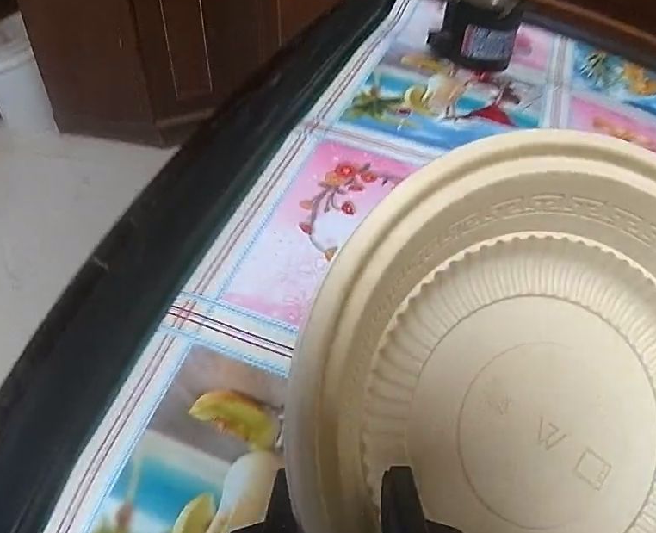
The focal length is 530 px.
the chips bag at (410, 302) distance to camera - can't see any chips bag
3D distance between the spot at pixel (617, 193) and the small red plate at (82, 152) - no small red plate in this image
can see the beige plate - true
